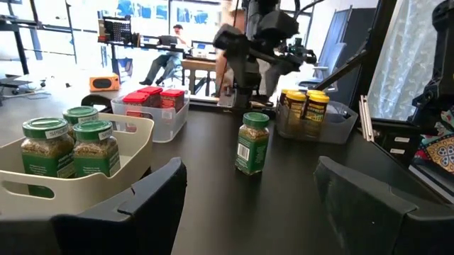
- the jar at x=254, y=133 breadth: 53 mm
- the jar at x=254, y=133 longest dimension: 117 mm
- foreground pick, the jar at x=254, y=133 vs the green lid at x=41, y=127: the green lid
